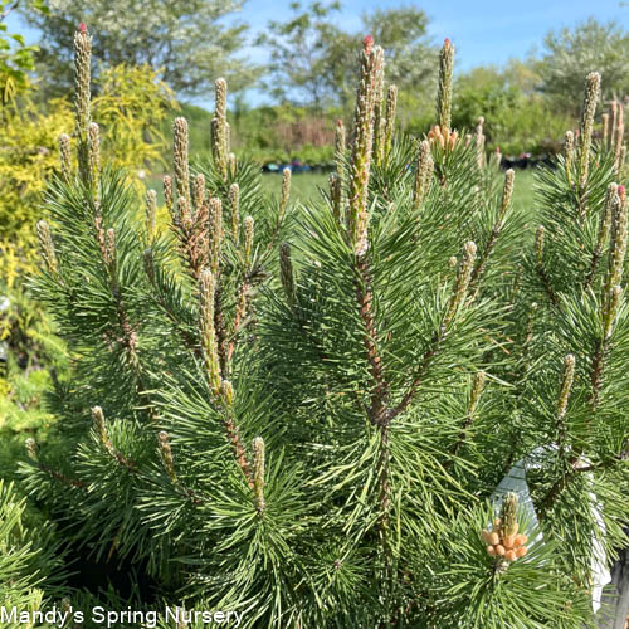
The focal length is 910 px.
The real width of the pine branch at column 371, row 342 is roughly 0.9 centimeters.
The real-world length of the pine branch at column 371, row 342 comes to approximately 12.0 centimeters.
